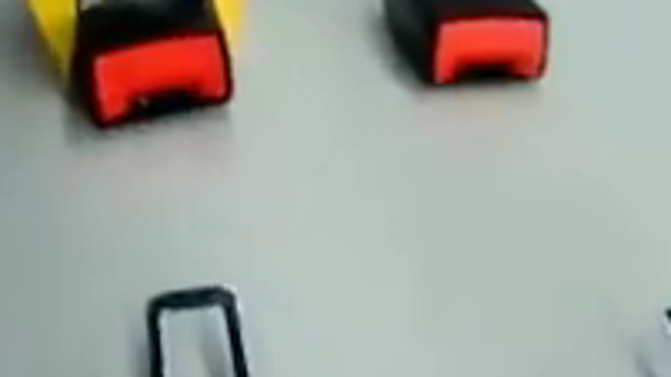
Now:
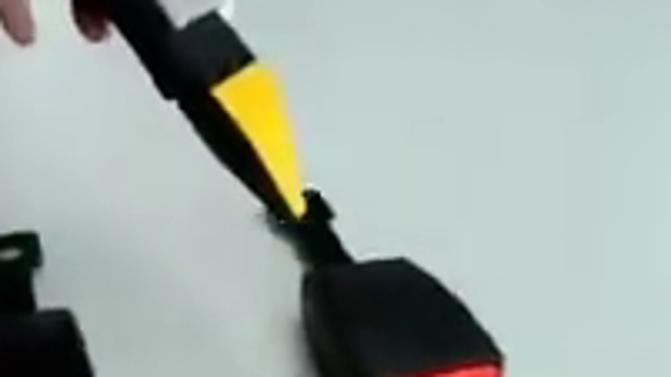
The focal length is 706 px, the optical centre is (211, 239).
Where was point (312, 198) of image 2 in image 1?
out of view
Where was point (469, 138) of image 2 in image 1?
out of view
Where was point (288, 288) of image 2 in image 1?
out of view
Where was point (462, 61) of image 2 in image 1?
out of view
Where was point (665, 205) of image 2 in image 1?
out of view
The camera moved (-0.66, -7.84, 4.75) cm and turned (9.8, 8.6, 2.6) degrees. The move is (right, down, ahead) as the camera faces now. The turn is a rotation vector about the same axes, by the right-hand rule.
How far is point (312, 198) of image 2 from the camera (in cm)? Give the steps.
Match in image 1: out of view, so can't triangulate
Depth by eye ≈ 33.2 cm
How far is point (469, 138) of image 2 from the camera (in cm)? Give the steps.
Match in image 1: out of view, so can't triangulate
Depth by eye ≈ 40.3 cm
